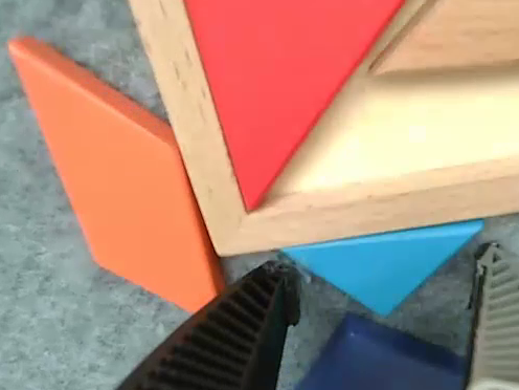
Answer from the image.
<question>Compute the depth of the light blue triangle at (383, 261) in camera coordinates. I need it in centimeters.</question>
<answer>11.0 centimeters</answer>
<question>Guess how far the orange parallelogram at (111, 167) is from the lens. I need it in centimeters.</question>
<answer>9.7 centimeters</answer>
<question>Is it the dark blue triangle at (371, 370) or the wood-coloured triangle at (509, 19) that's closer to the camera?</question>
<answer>The wood-coloured triangle</answer>
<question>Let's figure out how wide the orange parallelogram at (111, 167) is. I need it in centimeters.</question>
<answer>2.6 centimeters</answer>
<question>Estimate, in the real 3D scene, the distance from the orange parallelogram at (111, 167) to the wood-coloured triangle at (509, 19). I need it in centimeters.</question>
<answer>8.1 centimeters</answer>
